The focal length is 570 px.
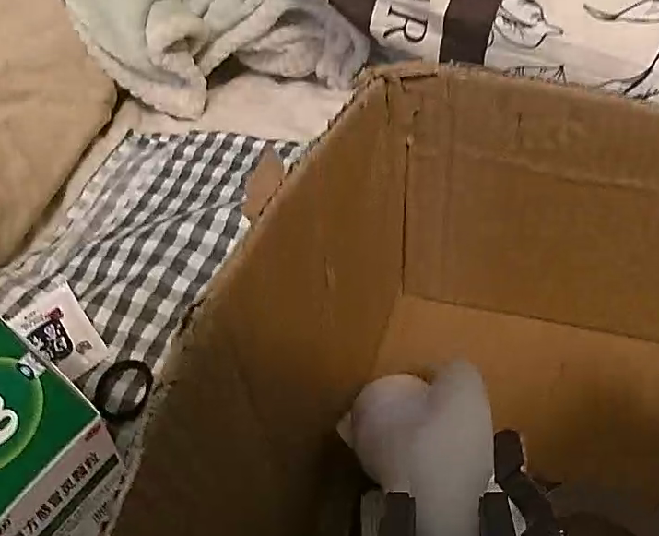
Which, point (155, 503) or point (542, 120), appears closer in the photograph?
point (155, 503)

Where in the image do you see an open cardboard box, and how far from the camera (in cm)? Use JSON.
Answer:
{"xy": [558, 251], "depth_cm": 27.5}

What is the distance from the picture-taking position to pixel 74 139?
1.515 ft

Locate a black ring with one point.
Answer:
[125, 389]

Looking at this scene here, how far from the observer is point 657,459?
24.2 cm

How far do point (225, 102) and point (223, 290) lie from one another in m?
0.445

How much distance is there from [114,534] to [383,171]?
19.7 cm

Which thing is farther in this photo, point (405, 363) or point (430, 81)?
point (405, 363)

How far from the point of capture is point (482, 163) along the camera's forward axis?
259 millimetres

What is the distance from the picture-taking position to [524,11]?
15.09 inches

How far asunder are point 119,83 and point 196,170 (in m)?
0.157

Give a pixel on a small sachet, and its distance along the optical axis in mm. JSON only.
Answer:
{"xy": [56, 334], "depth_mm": 324}

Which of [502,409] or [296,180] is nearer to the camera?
[296,180]

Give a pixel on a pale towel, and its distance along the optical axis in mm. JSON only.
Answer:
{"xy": [171, 2], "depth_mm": 500}

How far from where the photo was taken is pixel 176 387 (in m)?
0.128

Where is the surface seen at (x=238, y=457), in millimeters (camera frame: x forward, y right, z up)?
(157, -28, -53)

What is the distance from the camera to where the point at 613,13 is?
14.41 inches

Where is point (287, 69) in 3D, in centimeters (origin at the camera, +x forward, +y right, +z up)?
(56.0, -4.9, 20.3)

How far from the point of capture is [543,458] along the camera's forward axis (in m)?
0.252

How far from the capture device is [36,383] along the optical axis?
221 millimetres

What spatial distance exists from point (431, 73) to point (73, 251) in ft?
0.936
